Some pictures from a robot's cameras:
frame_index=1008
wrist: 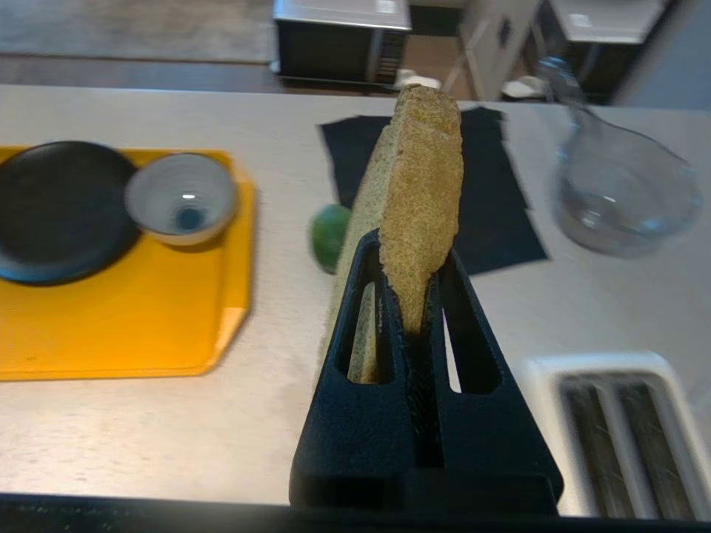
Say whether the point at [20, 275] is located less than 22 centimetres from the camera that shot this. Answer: No
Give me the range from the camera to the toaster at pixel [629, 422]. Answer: 36.0 centimetres
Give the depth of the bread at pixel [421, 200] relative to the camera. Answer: 12.1 centimetres
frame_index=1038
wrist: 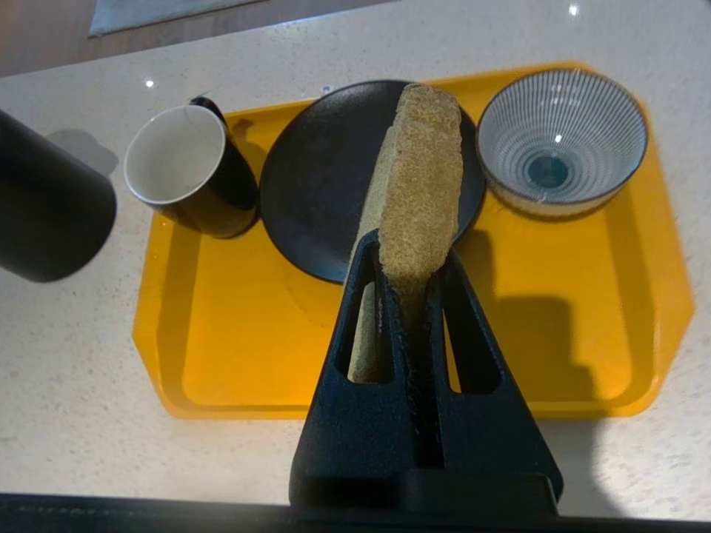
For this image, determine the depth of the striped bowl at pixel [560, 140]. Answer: 38.9 centimetres
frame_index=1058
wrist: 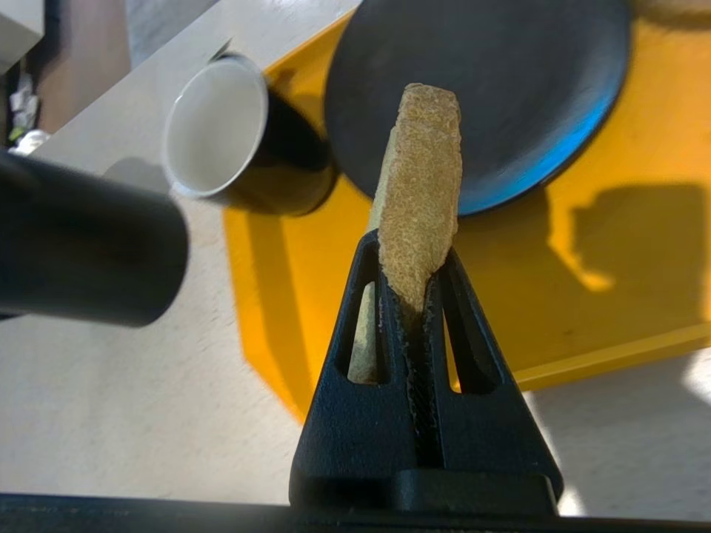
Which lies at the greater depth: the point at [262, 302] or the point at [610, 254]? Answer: The point at [262, 302]
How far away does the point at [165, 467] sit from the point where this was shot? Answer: 41.2 centimetres
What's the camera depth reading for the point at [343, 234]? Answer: 35.8 centimetres
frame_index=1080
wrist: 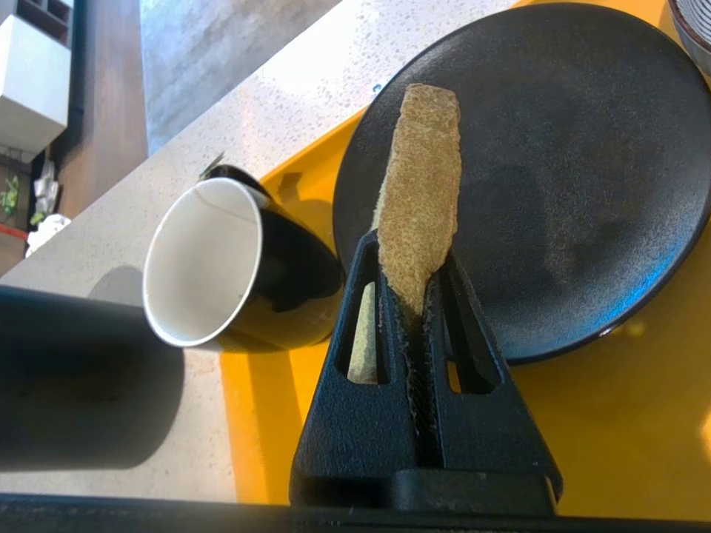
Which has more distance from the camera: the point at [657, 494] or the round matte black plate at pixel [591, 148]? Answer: The round matte black plate at pixel [591, 148]
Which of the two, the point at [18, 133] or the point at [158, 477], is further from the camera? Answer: The point at [18, 133]
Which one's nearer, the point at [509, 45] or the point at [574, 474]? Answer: The point at [574, 474]
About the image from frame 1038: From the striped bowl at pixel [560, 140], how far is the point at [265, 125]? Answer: 28.6 centimetres
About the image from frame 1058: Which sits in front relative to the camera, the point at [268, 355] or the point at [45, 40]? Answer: The point at [268, 355]
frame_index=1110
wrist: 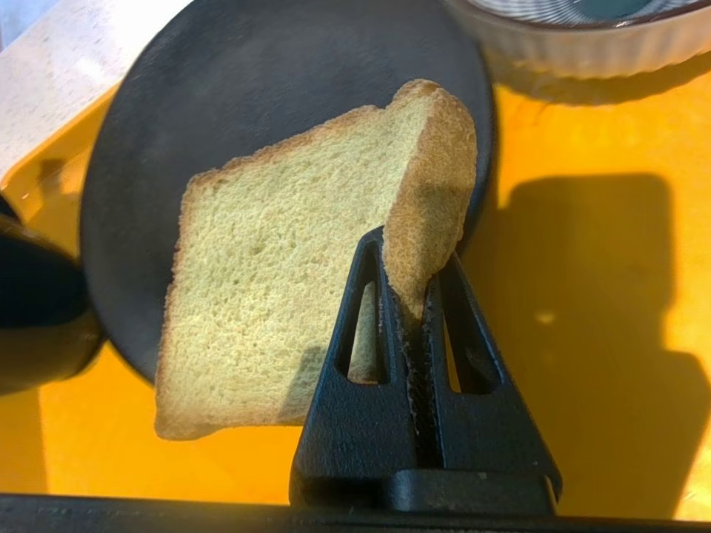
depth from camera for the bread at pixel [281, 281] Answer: 16.1 centimetres
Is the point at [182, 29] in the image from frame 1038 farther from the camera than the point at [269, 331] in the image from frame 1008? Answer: Yes
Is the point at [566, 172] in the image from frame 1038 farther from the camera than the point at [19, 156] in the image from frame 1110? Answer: Yes
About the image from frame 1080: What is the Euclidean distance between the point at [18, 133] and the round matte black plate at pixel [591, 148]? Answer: 289.7 centimetres
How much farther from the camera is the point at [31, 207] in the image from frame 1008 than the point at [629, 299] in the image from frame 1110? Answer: 41.3 centimetres
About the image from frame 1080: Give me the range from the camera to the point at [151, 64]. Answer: 233.9 centimetres
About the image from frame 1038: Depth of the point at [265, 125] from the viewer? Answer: 49.5 centimetres
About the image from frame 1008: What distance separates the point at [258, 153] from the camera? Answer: 65.5 centimetres
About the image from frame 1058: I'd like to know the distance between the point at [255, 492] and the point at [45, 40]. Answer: 304.5 centimetres
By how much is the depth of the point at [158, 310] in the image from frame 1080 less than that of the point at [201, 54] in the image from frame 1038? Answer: 29.6 centimetres
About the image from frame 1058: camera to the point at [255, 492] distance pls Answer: 36.0 centimetres
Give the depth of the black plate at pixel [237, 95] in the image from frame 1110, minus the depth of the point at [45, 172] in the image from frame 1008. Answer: -36.1 centimetres
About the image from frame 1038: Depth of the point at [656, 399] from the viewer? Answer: 33.0 centimetres
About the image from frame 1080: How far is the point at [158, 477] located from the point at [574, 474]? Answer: 30.4 centimetres
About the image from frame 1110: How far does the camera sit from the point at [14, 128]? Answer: 32.6 centimetres
